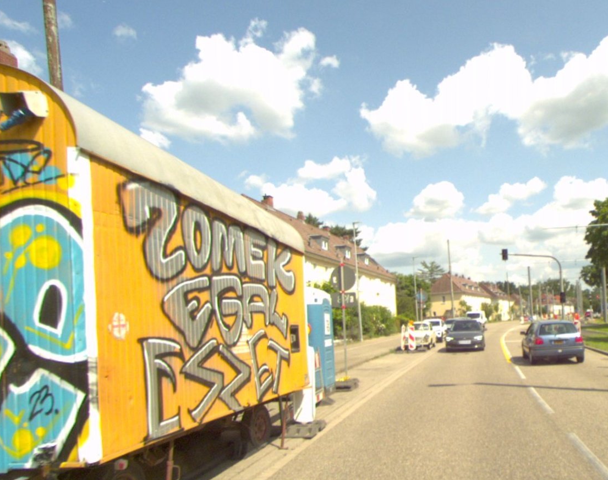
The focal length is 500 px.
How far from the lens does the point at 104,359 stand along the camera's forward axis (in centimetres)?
352

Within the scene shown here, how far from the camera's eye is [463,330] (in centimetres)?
2370

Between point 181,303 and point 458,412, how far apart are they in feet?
19.1

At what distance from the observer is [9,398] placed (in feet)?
10.7

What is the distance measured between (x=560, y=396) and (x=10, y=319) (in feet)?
29.4

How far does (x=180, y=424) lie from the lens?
4.16m

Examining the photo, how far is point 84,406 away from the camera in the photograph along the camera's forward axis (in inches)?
131

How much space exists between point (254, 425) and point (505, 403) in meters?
5.24

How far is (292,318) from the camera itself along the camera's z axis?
6705 mm

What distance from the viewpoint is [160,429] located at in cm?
392

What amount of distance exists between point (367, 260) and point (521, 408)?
43.6 metres

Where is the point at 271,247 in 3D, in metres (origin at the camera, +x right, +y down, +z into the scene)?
(-0.30, 0.11, 6.29)

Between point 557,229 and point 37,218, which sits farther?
point 557,229

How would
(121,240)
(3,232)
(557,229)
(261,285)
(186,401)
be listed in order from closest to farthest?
(3,232), (121,240), (186,401), (261,285), (557,229)

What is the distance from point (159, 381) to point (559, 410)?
6.78 metres

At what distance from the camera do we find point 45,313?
3.35 metres

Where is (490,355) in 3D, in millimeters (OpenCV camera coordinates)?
(7798, 4761, 19716)

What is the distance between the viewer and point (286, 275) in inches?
263

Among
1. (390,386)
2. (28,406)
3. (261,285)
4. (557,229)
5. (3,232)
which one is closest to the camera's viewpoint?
(28,406)

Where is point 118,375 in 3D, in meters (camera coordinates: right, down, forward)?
(-1.11, 0.88, 3.60)

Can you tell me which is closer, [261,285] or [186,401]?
[186,401]

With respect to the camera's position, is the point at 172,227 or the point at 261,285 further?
the point at 261,285

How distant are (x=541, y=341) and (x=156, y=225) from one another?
11.7 m
